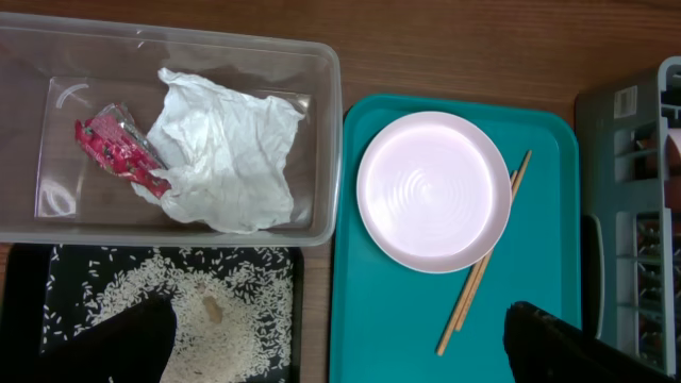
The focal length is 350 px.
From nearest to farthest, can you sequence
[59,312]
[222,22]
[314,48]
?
[314,48]
[59,312]
[222,22]

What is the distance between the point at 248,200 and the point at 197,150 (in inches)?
2.94

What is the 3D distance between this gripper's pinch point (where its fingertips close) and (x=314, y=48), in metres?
0.276

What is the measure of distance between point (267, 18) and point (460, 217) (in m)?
0.335

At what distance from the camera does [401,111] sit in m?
0.426

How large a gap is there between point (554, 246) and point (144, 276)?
487mm

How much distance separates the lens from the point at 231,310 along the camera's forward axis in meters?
0.371

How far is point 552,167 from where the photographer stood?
0.449 m

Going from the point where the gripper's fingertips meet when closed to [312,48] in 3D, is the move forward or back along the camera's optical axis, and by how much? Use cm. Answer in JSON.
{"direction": "forward", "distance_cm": 22.0}

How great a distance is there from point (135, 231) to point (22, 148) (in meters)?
0.143

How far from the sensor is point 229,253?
378 millimetres

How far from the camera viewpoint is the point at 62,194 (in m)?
0.362

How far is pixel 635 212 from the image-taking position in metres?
0.377

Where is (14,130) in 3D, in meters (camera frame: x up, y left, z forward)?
(0.062, 0.325, 0.339)

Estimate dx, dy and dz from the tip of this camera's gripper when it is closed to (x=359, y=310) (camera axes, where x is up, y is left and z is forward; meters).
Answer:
(-0.100, -0.020, 0.297)

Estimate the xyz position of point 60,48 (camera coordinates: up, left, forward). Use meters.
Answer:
(0.135, 0.264, 0.320)

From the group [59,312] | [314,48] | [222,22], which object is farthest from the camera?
[222,22]

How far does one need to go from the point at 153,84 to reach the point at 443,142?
34.1cm

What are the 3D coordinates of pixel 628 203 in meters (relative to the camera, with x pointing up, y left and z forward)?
(-0.013, -0.321, 0.385)

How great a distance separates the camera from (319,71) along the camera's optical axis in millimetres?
346

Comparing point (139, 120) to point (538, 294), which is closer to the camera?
point (139, 120)

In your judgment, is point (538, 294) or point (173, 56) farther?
point (538, 294)

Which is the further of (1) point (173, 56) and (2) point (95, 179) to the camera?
(2) point (95, 179)

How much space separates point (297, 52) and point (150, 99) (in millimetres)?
186

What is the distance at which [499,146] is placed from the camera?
0.442 meters

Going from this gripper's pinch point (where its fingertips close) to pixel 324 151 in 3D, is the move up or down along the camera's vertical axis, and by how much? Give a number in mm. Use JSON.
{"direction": "up", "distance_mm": 76}

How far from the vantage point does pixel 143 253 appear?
36.5 cm
